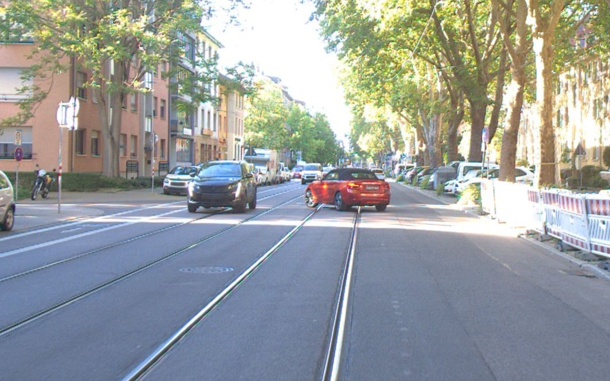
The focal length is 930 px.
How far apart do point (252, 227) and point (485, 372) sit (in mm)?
16397

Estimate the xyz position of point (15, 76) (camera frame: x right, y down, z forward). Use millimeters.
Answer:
(-14915, -5667, 49504)

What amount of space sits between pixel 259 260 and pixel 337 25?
41829 mm

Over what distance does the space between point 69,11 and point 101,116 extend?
12021 millimetres

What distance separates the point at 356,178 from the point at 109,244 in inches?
587

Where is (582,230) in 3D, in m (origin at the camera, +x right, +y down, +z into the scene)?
(5.05, 0.70, 16.50)

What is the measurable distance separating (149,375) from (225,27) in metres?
50.0

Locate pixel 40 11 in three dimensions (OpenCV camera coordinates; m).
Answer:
(-11.32, -7.40, 40.97)

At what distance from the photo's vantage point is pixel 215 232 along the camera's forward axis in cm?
2107

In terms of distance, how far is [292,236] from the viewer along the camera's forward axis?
20.5 metres

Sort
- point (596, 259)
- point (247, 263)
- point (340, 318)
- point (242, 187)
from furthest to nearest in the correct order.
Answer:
point (242, 187) → point (596, 259) → point (247, 263) → point (340, 318)

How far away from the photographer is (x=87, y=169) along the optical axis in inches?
2065

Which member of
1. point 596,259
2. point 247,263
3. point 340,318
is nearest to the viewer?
point 340,318

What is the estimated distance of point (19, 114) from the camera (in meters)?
44.3

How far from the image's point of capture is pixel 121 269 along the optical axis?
44.8 feet

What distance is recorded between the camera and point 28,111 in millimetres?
44488

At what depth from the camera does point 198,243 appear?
18.6 m

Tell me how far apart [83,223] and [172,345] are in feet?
56.7

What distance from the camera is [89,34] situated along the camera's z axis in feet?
138

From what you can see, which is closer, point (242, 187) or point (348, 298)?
point (348, 298)

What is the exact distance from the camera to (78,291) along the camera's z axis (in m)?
11.5

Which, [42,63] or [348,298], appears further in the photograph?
[42,63]
